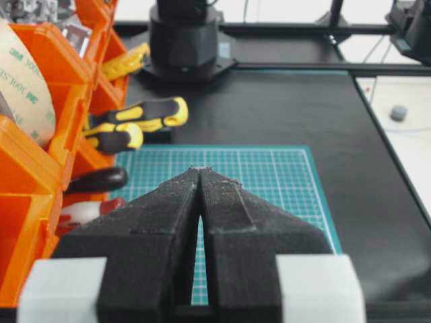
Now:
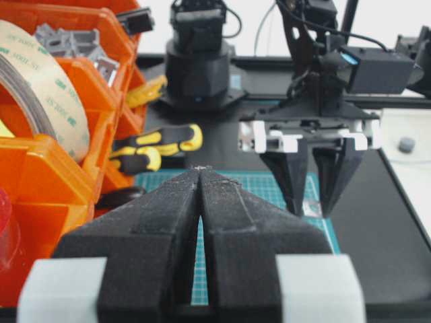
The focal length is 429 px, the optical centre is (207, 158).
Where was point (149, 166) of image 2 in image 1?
[130, 144]
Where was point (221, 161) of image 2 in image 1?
[210, 134]
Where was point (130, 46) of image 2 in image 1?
[106, 11]
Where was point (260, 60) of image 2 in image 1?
[251, 27]
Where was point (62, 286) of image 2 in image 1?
on the gripper
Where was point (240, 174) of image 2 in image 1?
[230, 148]
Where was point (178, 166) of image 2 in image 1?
[163, 141]
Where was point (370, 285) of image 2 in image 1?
[366, 263]
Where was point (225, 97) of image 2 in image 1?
[214, 67]
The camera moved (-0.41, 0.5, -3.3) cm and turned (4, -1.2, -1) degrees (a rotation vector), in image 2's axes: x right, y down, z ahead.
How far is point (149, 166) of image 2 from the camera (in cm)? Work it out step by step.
In image 1: (130, 144)
Lens distortion: small
Without the rotation = (130, 144) rotated by (-4, 1.2, 1) degrees = (139, 173)
Disparity in x = 139 − 149 = -10 px
Pixels from centre = 139 − 207 = -68 px
Depth = (focal length × move right − pixels from centre × move ahead) / disparity = (429 × (-0.41) − (-68) × (-3.3)) / (-10) = (-175.89 − 224.4) / (-10) = -400.29 / (-10) = 40.0 cm
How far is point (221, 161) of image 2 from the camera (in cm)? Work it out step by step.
In image 1: (210, 134)
Lens distortion: small
Without the rotation = (210, 134) rotated by (-4, 1.2, 1) degrees = (219, 164)
Disparity in y = 164 − 161 = 3 px, too small to triangulate
Depth by eye ≈ 68.4 cm
